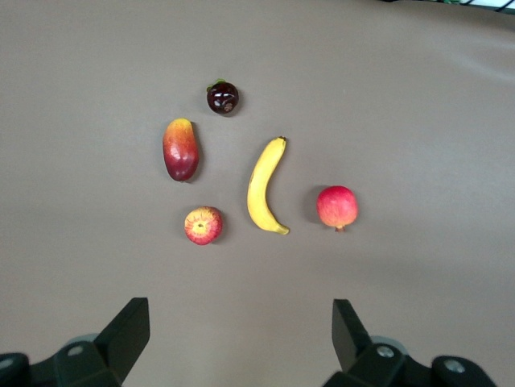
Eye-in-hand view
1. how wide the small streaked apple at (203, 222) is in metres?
0.07
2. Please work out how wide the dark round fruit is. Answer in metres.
0.06
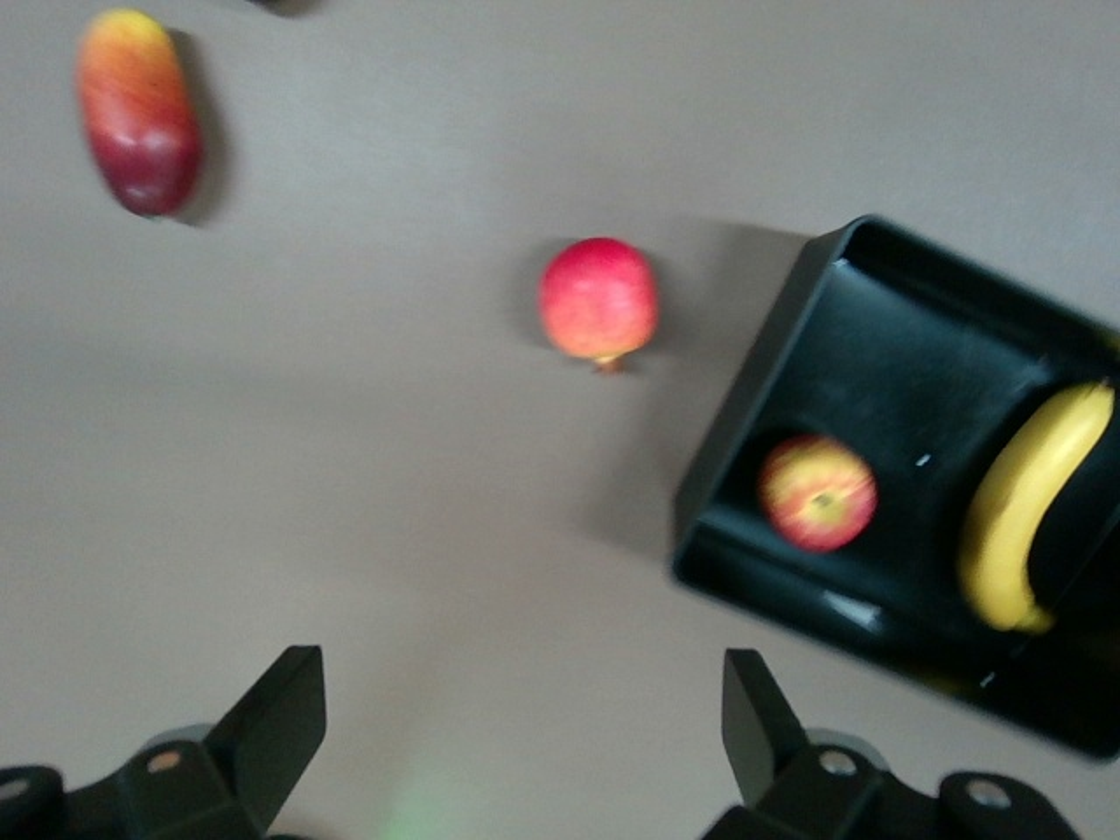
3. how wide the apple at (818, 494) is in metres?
0.08
